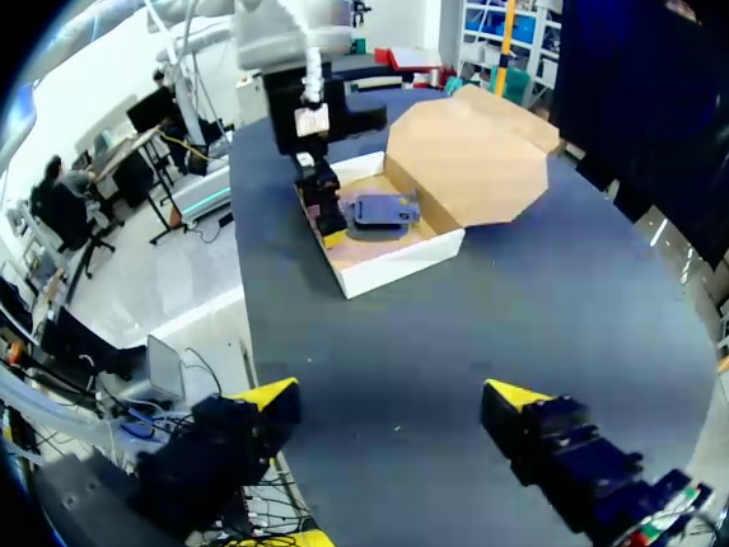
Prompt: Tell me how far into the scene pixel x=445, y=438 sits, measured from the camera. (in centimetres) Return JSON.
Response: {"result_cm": 18.8}

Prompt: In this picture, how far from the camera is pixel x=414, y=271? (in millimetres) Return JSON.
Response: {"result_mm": 295}

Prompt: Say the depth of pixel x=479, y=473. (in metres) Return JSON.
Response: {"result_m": 0.164}

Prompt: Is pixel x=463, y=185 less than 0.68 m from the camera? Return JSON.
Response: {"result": true}

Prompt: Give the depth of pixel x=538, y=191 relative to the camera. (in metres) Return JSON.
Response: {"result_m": 0.236}

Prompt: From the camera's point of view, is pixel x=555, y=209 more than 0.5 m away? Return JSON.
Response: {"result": false}

